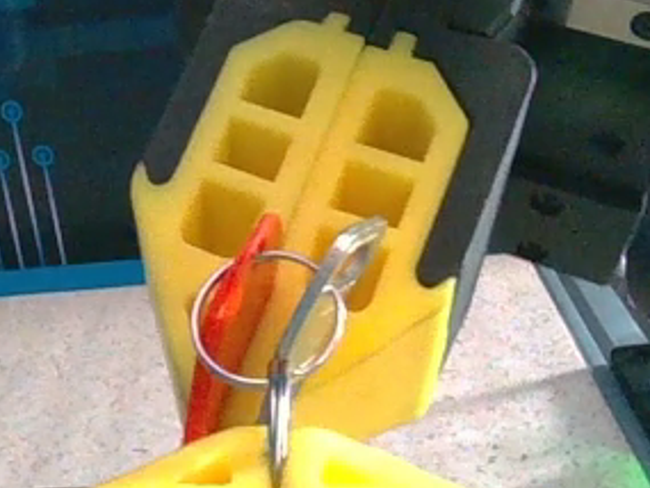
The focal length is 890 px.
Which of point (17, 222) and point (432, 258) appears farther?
point (17, 222)

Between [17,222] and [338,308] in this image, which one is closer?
[338,308]

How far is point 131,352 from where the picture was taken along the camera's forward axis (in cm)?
57.8

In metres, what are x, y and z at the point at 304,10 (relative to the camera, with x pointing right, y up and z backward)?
(-0.003, 0.038, -0.142)

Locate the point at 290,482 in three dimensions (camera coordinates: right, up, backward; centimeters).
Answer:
(-0.3, -2.1, -8.0)

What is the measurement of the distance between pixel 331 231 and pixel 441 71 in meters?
0.030

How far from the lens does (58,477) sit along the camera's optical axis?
469 millimetres

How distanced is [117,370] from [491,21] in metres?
0.465

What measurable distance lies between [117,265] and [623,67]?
605mm

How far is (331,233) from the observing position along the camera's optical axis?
0.127 metres

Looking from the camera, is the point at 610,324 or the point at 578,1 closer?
the point at 578,1

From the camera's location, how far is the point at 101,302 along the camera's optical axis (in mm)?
645

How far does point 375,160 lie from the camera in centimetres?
12.9

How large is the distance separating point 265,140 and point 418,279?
32 millimetres

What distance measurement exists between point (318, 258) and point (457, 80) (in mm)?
34

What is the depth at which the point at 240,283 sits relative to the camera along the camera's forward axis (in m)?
0.121

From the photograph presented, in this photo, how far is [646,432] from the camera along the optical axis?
45.7cm

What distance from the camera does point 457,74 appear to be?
0.132m

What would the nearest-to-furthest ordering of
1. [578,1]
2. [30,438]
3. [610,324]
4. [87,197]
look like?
1. [578,1]
2. [30,438]
3. [610,324]
4. [87,197]

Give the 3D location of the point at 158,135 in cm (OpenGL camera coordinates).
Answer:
(-2.6, 1.7, -13.4)

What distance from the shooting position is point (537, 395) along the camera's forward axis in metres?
0.497

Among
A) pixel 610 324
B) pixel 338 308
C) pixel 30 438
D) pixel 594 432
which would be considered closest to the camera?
pixel 338 308

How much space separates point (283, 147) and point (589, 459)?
0.361 m
